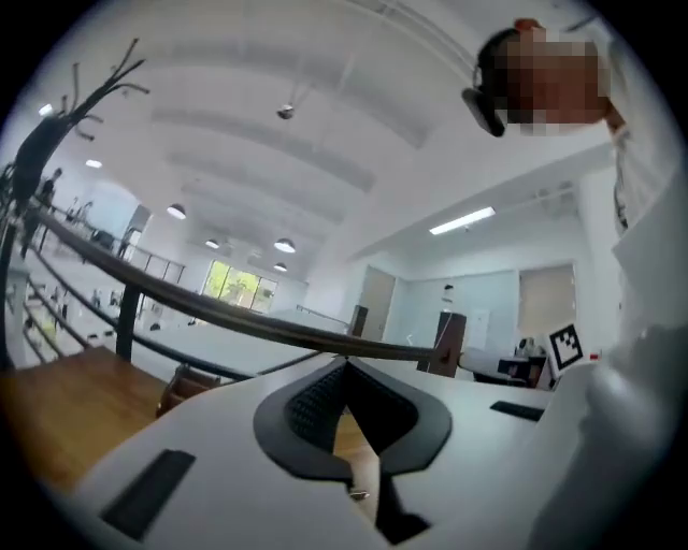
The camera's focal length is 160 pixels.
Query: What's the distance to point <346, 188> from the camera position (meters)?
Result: 3.38 m
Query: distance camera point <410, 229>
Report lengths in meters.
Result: 1.71 m
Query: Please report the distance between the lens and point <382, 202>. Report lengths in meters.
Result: 2.49 m
